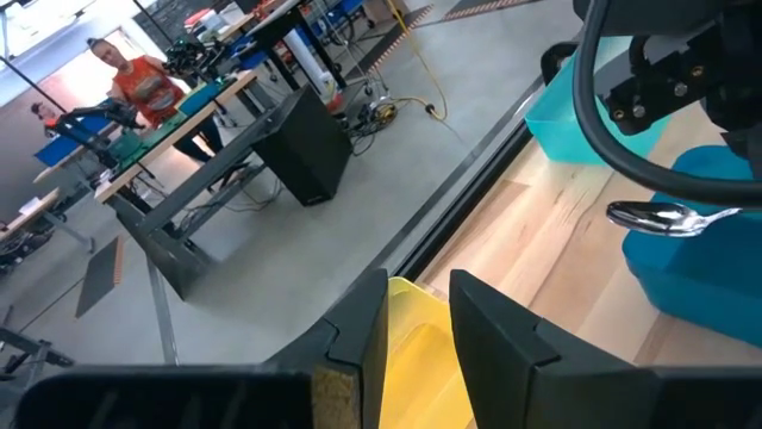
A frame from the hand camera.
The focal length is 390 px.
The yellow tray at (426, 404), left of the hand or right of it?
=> right
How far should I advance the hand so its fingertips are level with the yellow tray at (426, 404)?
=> about 169 mm
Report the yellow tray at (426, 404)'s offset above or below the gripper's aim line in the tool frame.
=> down: 218 mm
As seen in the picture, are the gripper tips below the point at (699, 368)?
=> no
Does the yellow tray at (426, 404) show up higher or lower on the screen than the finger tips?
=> lower
